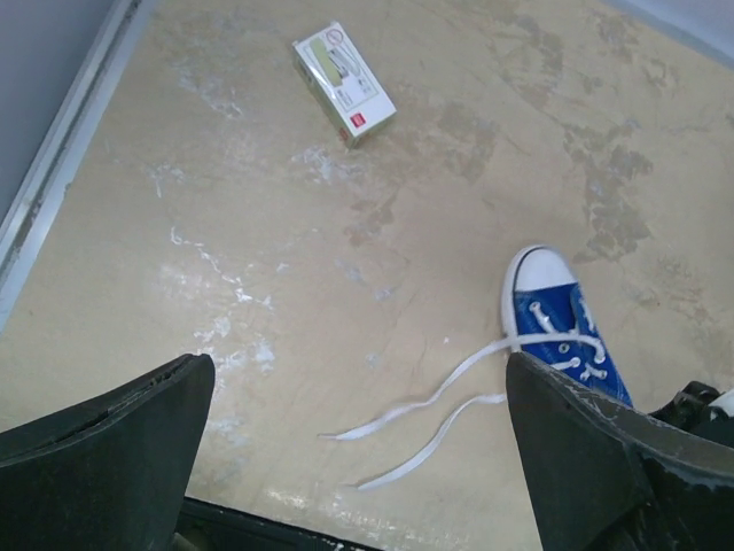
How far should the hand move laterally to line up with the blue sneaker at pixel x=543, y=303? Right by 18 cm
What forward advance puts the fingertips level with the blue sneaker at pixel x=543, y=303? Around 25 cm
